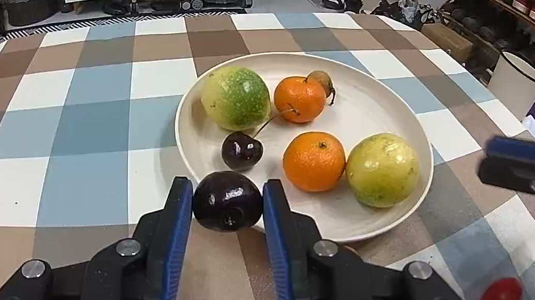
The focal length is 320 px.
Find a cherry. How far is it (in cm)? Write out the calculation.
Position in the image: (242, 151)
Edge pixels: (222, 143), (258, 161)
Size in pixels = sqrt((258 - 222)**2 + (161 - 143)**2) = 40 px
Real size ~ 2.7 cm
Distance from the camera = focal length * real size / size in pixels = 320 * 2.7 / 40 = 21.6 cm
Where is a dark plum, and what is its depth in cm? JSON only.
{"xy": [228, 202], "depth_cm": 11.4}
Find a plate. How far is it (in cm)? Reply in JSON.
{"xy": [387, 95], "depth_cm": 26.8}
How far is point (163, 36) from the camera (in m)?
0.39
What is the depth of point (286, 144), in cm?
24.5
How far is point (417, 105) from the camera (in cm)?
30.3
